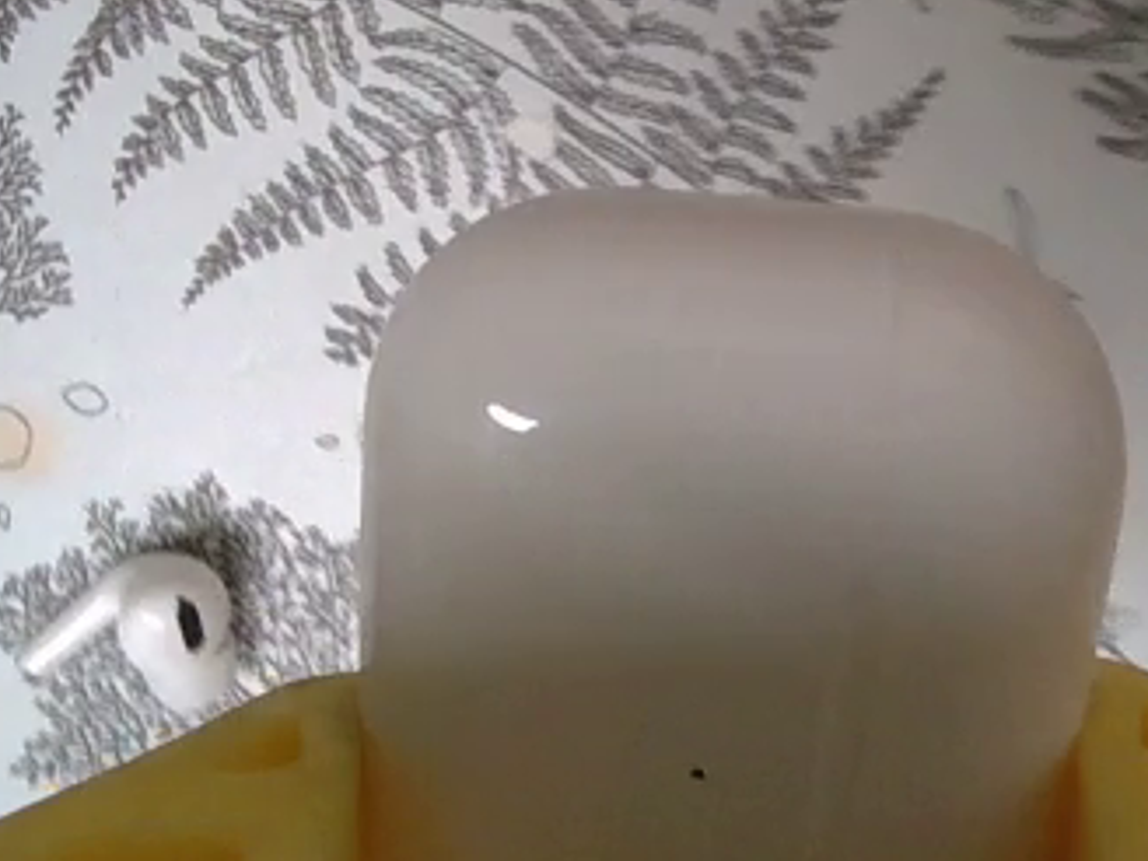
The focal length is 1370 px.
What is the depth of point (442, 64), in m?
0.192
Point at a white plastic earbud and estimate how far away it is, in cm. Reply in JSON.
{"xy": [166, 607], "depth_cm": 18.7}
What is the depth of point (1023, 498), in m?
0.077
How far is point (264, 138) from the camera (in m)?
0.194
